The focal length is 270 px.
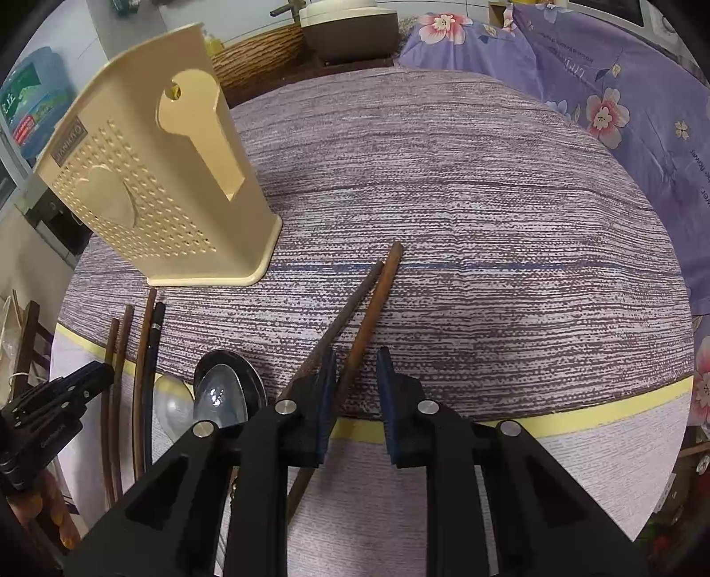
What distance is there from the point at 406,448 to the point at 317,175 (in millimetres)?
214

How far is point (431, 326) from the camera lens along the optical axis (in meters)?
0.134

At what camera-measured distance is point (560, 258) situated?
0.135m

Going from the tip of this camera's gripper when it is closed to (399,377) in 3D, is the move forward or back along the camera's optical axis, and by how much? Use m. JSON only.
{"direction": "back", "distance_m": 0.032}

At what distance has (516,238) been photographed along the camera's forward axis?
14.9 cm

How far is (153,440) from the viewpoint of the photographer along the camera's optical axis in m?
0.120

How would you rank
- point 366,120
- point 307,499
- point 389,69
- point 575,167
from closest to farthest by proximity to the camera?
point 307,499, point 575,167, point 366,120, point 389,69

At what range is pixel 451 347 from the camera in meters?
0.126

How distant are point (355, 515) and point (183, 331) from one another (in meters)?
0.157

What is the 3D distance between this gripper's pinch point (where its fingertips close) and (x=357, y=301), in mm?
33

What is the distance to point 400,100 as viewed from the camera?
11.17 inches

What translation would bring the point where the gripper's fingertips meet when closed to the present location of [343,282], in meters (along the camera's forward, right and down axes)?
(0.029, -0.008, -0.039)

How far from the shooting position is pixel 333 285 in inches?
6.24

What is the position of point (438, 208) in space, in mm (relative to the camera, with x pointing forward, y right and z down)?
(174, 56, -53)

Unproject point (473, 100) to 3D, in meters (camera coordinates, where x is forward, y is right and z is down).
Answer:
(0.260, 0.148, -0.232)

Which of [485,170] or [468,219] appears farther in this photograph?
[485,170]

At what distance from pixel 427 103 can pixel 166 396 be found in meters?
0.388

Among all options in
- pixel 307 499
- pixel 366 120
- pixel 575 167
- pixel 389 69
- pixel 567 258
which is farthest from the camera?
pixel 389 69

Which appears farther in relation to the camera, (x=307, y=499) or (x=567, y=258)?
(x=567, y=258)

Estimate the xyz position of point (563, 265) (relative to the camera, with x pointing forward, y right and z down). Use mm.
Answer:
(132, 127, -13)

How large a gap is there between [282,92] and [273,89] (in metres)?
0.183

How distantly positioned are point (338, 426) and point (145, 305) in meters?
0.191

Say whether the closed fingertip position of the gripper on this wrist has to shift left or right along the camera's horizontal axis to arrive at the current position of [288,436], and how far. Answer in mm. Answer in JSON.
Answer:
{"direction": "left", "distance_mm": 20}

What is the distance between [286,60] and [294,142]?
1.821 ft

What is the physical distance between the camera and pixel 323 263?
16.8 centimetres

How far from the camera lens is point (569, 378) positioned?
0.326ft

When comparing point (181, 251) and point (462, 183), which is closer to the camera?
point (181, 251)
